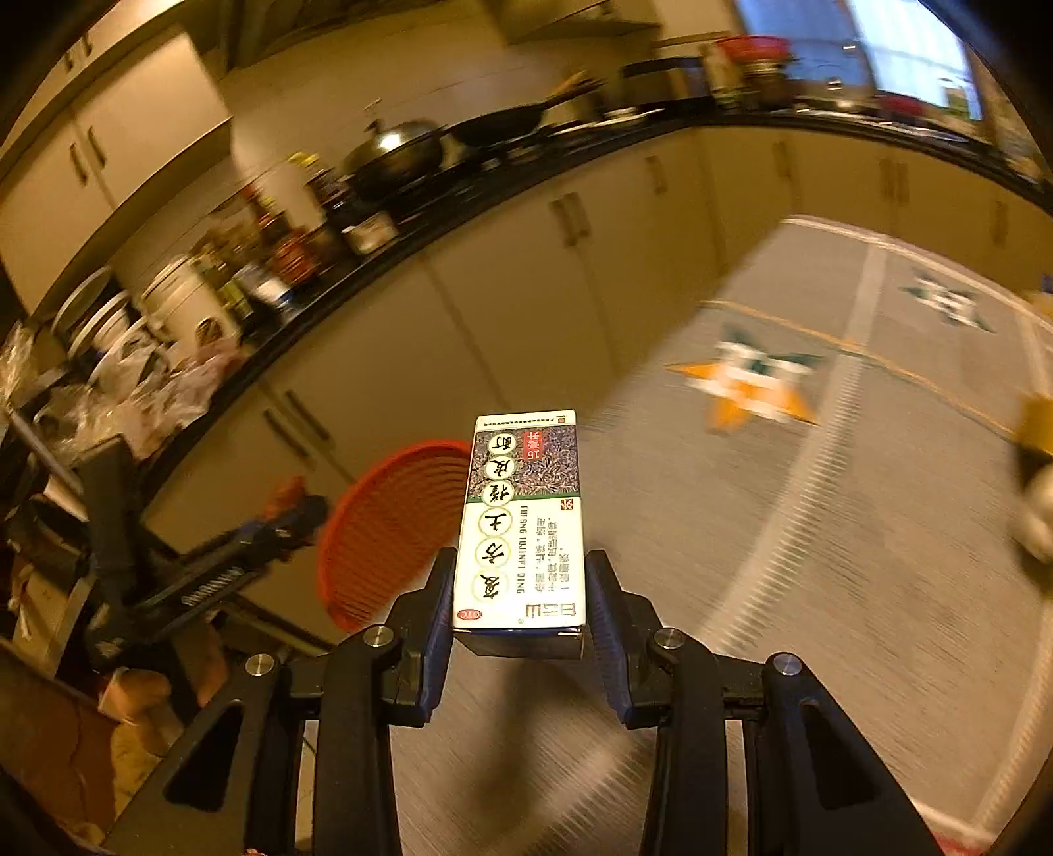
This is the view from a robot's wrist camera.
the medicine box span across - 3 centimeters
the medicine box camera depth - 11 centimeters
